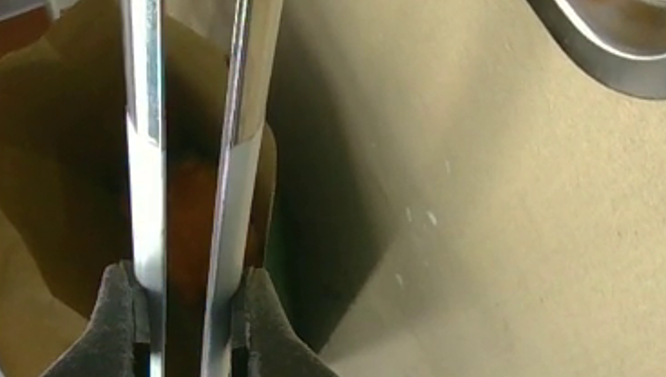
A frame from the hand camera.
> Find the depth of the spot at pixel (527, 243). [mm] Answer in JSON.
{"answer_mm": 293}
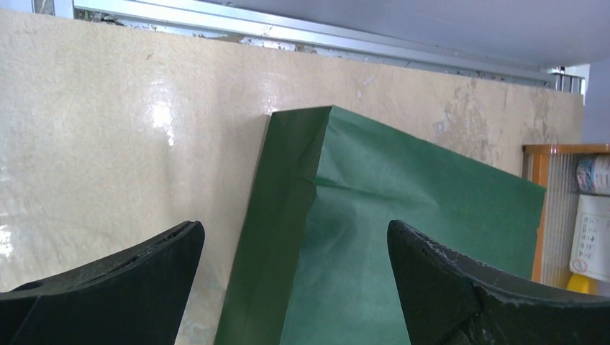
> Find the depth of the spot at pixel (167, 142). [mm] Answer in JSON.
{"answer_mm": 203}
